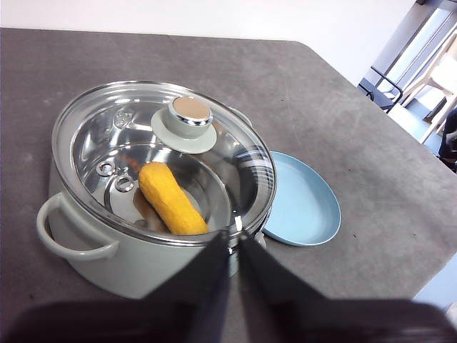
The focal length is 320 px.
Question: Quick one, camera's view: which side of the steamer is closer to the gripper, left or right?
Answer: right

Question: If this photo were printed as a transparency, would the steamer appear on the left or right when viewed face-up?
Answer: left

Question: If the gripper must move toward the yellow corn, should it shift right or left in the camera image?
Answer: left

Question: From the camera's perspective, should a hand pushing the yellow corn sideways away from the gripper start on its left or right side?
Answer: right

